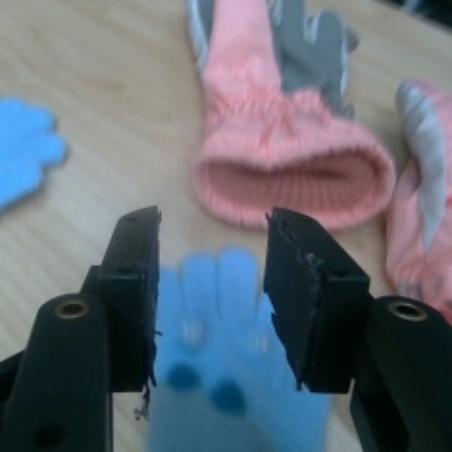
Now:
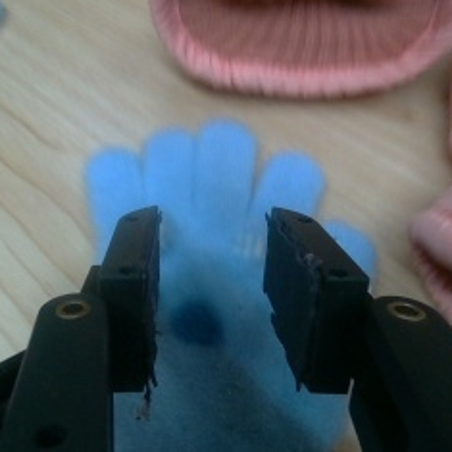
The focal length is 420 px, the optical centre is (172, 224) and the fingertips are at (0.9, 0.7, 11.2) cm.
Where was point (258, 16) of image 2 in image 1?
[261, 180]
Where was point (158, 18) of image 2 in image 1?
[192, 173]
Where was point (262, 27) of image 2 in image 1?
[263, 187]
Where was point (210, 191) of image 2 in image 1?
[230, 302]
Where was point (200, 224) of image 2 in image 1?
[224, 326]
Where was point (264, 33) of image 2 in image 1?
[264, 191]
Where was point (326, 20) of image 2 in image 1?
[304, 184]
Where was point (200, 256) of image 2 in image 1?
[225, 348]
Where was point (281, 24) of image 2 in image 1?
[276, 185]
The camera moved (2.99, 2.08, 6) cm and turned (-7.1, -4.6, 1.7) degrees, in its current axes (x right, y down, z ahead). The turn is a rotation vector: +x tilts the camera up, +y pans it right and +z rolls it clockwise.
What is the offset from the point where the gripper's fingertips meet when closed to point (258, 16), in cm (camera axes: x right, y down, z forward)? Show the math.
In image 1: (261, 180)
Lens distortion: small
With the camera's turn undone = (261, 180) rotated by (7.1, 4.6, -1.7) degrees = (297, 122)
Shift in y = 122 - 16 = 106 px
Pixels from centre = 122 - 224 = -102 px
Depth = (focal length * move down - pixels from centre * move ahead) / shift = (420 * 2.08 - (-102) * 6) / 106 = (873.6 - (-612)) / 106 = 1485.6 / 106 = 14.0 cm
Right of the camera = (x - centre x) * depth / focal length = (258 - 172) * 14.0 / 420 = 2.9 cm
Down from the camera = (y - centre y) * depth / focal length = (16 - 224) * 14.0 / 420 = -6.9 cm
Offset = (right, down, depth) - fingertips = (2.9, -6.9, 14.0) - (0.9, 0.7, 11.2) = (2.0, -7.6, 2.8) cm
Between the fingers? no
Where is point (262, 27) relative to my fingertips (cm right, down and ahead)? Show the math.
In image 1: (263, 187)
Lens distortion: small
With the camera's turn undone = (263, 187) rotated by (7.1, 4.6, -1.7) degrees = (299, 129)
Shift in y = 129 - 27 = 102 px
Pixels from centre = 129 - 224 = -95 px
Depth = (focal length * move down - pixels from centre * move ahead) / shift = (420 * 2.08 - (-95) * 6) / 102 = (873.6 - (-570)) / 102 = 1443.6 / 102 = 14.2 cm
Right of the camera = (x - centre x) * depth / focal length = (262 - 172) * 14.2 / 420 = 3.0 cm
Down from the camera = (y - centre y) * depth / focal length = (27 - 224) * 14.2 / 420 = -6.7 cm
Offset = (right, down, depth) - fingertips = (3.0, -6.7, 14.2) - (0.9, 0.7, 11.2) = (2.1, -7.4, 3.0) cm
Between the fingers? no
